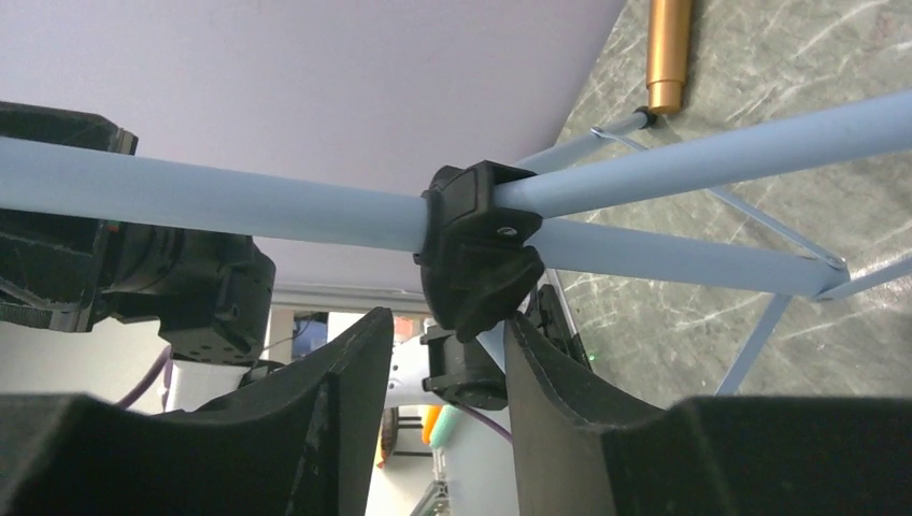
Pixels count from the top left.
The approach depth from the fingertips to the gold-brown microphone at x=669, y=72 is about 10.7 in.
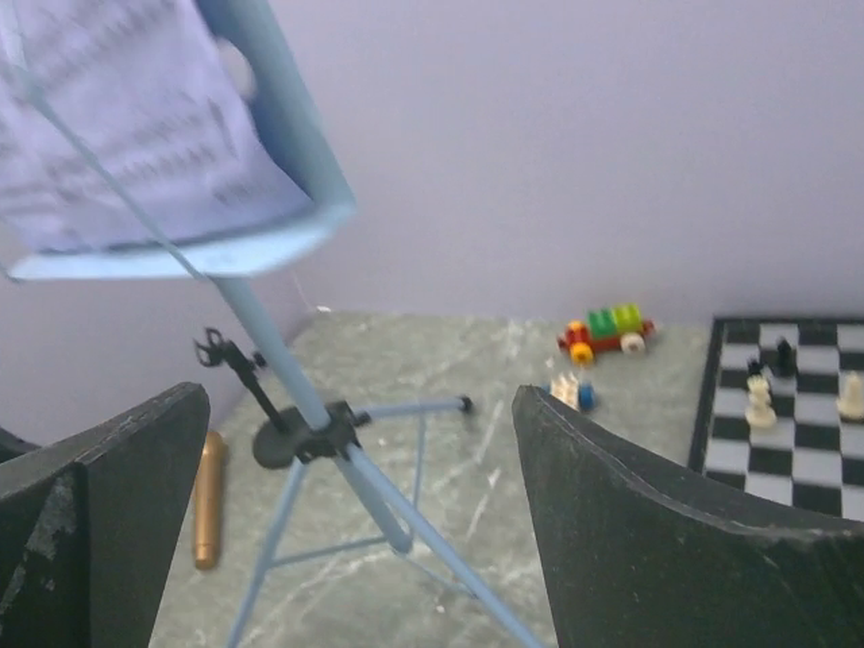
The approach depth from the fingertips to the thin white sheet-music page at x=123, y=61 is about 6.0 in.
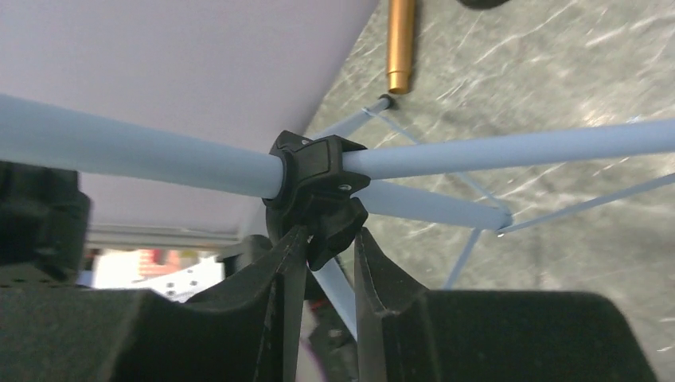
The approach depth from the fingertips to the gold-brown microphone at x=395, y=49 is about 12.9 in.
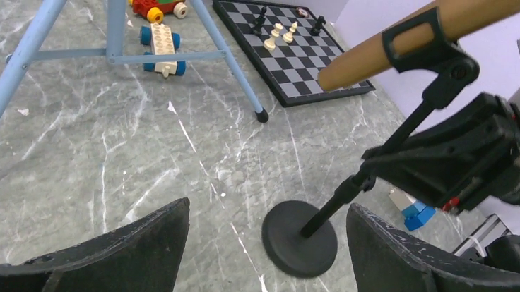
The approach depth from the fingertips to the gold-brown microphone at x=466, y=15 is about 4.7 in.
